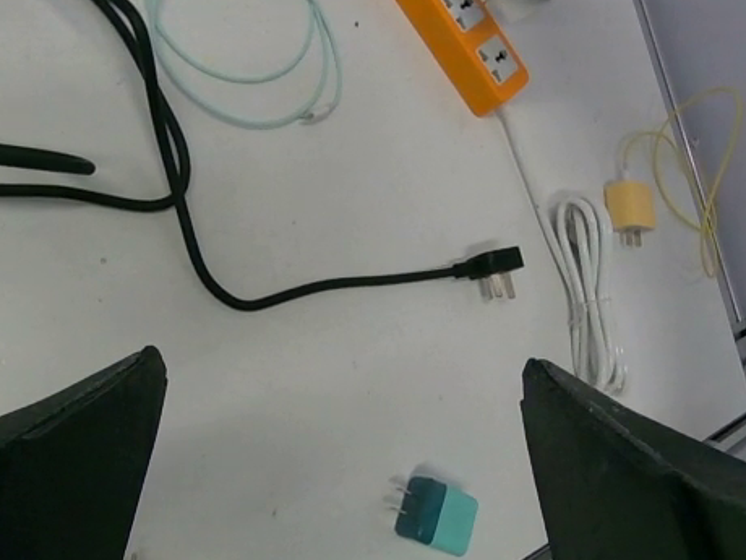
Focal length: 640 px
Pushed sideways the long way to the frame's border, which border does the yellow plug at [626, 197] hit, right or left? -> left
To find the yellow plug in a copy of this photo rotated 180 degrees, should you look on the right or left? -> left
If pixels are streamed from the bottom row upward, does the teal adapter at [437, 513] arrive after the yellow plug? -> no
